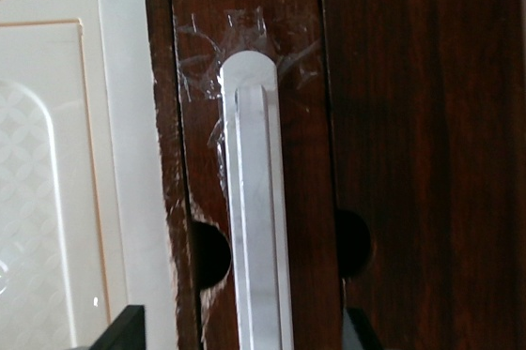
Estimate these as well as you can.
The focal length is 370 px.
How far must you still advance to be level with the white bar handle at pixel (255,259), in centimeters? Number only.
2.7

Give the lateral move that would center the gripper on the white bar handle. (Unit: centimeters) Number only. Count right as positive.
0.6

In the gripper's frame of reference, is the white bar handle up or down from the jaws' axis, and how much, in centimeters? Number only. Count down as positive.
-0.6

